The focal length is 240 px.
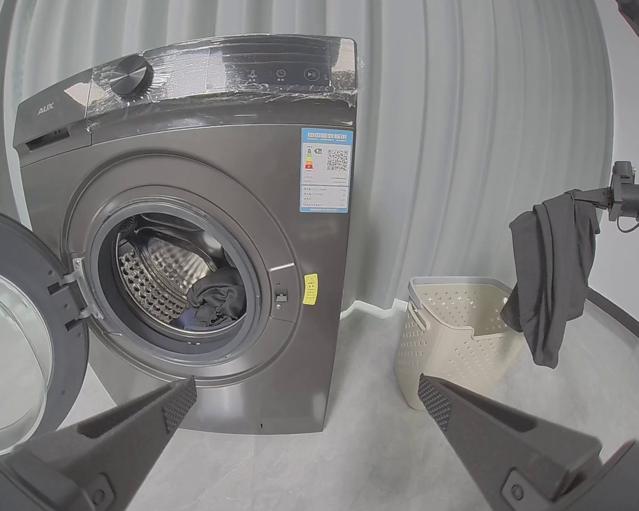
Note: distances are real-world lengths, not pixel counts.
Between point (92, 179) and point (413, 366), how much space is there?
0.860 m

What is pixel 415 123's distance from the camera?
2.637 feet

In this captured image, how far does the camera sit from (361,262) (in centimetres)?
108.2

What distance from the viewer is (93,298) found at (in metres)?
0.335

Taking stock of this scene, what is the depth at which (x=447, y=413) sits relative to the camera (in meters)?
0.073

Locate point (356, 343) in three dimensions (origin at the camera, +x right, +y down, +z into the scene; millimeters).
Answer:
(153, 359, 932)

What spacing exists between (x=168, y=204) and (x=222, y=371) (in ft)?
1.115

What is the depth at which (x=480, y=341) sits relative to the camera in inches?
20.51

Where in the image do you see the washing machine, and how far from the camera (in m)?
(231, 175), 0.292 m

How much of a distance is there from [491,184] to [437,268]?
50.5cm

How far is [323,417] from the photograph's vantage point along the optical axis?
522 mm

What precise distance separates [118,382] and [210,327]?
0.976 ft

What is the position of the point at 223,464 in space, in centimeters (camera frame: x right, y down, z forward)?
(-23.6, 53.6, 44.7)

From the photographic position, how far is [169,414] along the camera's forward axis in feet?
0.222

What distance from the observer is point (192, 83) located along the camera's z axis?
0.756ft

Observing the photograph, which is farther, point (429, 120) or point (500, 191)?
point (500, 191)

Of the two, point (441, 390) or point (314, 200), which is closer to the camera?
point (441, 390)

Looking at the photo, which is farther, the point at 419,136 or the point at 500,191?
the point at 500,191
